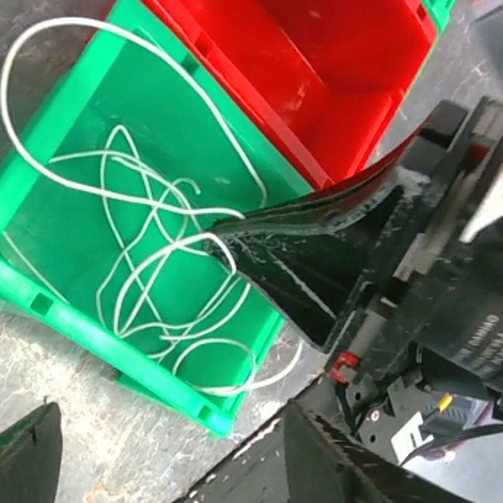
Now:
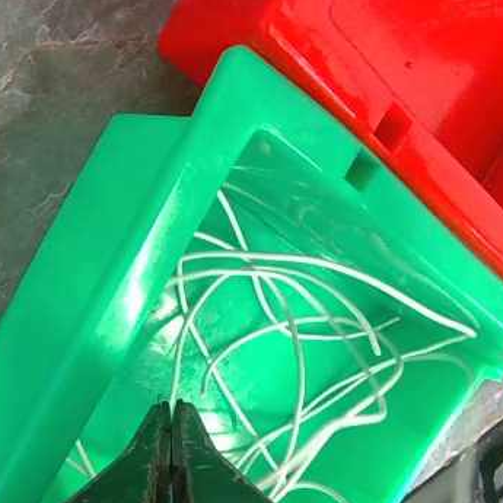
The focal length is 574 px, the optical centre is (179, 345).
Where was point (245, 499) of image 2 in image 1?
on the gripper
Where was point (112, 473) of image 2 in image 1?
on the gripper
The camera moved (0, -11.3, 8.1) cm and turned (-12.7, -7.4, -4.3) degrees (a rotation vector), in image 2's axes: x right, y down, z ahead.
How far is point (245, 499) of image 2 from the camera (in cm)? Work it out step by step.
Same point in image 1: it moves with the camera, so can't triangulate
Estimated depth ~ 8.7 cm
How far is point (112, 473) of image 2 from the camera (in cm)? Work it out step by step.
Same point in image 1: it moves with the camera, so can't triangulate
Estimated depth ~ 9.9 cm
